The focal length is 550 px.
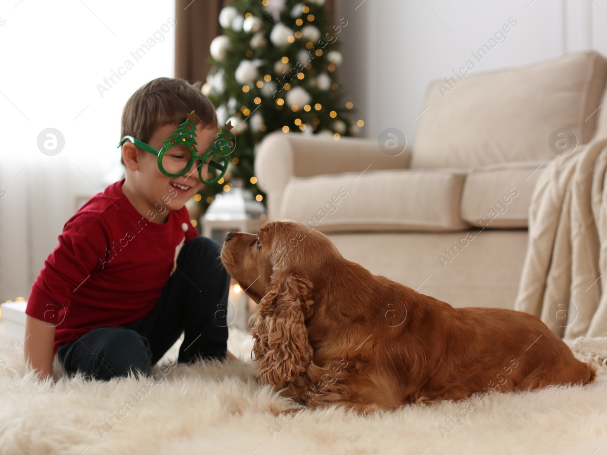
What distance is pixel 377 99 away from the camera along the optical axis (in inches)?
234

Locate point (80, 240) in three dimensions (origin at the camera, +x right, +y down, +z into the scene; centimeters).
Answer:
(-63, 4, 158)

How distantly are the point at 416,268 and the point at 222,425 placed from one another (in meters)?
1.80

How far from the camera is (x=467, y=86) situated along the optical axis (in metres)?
4.14

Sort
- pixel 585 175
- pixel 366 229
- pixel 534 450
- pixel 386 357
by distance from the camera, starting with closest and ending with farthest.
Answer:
pixel 534 450 < pixel 386 357 < pixel 585 175 < pixel 366 229

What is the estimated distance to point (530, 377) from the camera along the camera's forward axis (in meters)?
1.45

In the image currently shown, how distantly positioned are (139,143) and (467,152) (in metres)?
2.82

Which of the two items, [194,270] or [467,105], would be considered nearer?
[194,270]

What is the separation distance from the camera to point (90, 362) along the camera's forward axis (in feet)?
5.16

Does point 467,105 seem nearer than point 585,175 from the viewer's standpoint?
No

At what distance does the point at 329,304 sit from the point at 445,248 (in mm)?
1513

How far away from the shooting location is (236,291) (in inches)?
147

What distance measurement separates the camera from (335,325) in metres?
1.35

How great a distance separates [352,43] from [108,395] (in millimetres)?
5499

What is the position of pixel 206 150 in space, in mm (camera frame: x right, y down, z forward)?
(-305, -242, 1748)

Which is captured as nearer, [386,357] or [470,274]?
[386,357]

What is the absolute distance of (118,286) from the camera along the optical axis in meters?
1.73

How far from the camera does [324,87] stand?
4.99 meters

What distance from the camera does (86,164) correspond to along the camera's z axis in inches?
184

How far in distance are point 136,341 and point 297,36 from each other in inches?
157

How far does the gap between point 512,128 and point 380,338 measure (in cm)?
288

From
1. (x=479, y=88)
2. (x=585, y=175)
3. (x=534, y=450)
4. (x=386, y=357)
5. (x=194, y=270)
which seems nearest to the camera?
(x=534, y=450)

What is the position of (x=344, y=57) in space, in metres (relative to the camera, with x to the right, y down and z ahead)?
(0.46, -1.91, 6.23)
